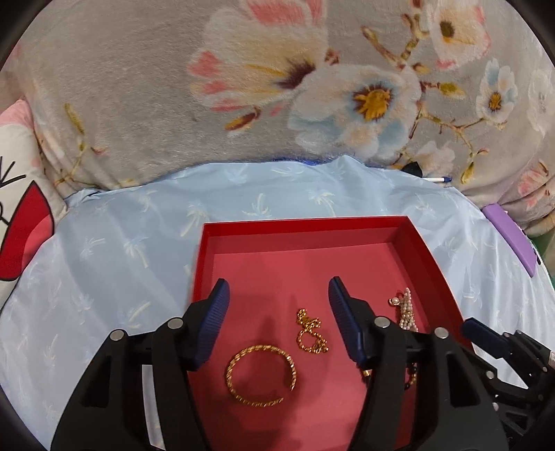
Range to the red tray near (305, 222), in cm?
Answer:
About 22.0 centimetres
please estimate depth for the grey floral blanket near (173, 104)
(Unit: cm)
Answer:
About 23.5 centimetres
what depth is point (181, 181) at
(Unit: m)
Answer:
About 0.312 metres
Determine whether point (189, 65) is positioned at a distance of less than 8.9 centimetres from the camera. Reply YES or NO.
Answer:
NO
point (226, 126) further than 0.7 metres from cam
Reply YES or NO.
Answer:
NO
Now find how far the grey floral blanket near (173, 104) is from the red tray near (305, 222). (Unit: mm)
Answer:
About 238 millimetres
